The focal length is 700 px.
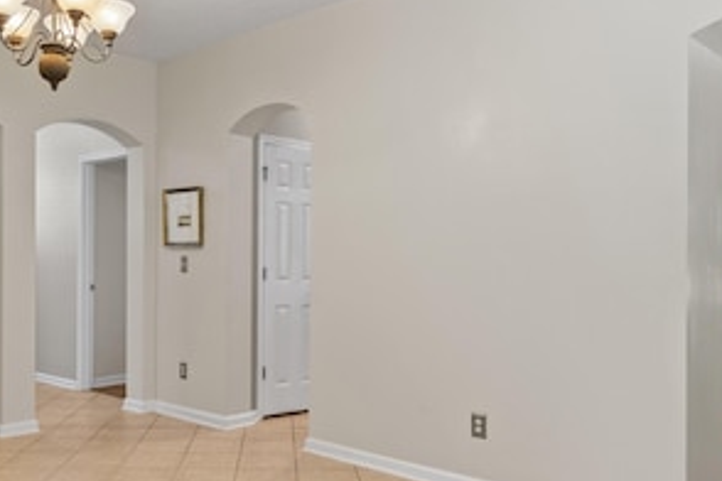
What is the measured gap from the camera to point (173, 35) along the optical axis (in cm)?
481

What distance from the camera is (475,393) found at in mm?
3705

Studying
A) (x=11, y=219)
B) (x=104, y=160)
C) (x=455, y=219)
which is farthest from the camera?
(x=104, y=160)

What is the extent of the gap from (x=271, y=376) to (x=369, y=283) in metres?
1.61

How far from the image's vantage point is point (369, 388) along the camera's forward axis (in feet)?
13.6

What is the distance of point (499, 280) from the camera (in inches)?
144

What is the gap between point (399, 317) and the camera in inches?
158

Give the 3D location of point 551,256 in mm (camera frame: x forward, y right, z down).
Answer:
(3492, 888, 82)

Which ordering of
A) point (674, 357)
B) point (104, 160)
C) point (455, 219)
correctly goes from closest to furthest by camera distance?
1. point (674, 357)
2. point (455, 219)
3. point (104, 160)

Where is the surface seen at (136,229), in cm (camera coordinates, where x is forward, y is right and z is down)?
(540, -182, -9)

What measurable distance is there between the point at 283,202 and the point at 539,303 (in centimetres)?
251

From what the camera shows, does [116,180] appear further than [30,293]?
Yes

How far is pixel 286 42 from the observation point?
463 centimetres

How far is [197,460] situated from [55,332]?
3174 millimetres

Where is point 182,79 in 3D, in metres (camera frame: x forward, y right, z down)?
(5.28, -1.40, -1.24)

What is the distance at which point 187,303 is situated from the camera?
5209 mm

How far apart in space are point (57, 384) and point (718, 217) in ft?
18.7

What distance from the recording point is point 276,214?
17.7 feet

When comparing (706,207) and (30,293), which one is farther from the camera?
(30,293)

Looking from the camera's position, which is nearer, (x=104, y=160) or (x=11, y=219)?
(x=11, y=219)

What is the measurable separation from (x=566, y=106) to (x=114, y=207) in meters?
4.57

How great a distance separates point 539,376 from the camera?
3.50 metres

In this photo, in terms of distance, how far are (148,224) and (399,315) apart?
2409mm
